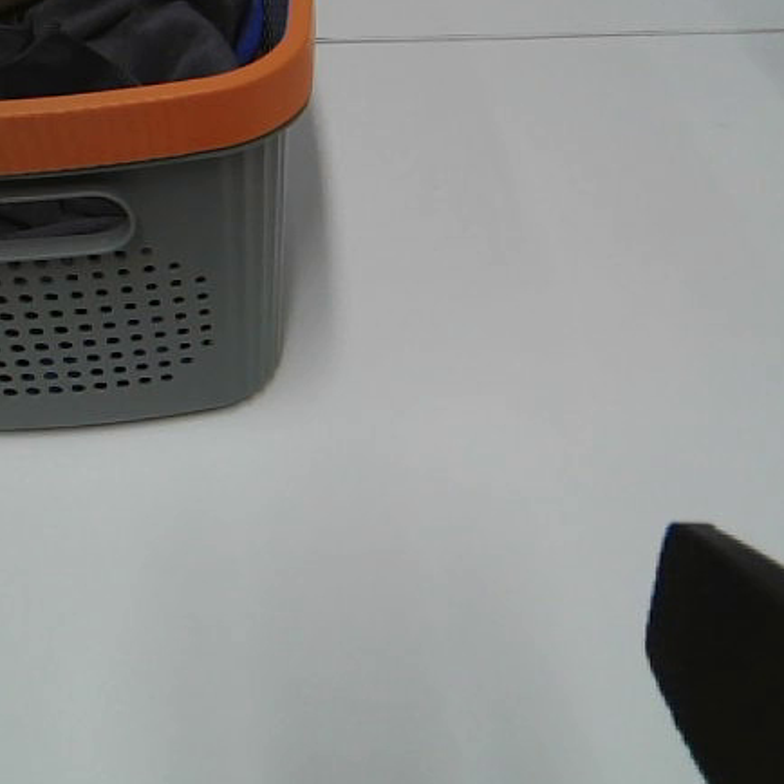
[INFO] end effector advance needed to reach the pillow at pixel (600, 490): Not in the image
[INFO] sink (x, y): Sink not found
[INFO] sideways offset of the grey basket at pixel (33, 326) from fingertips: 10.9 centimetres left
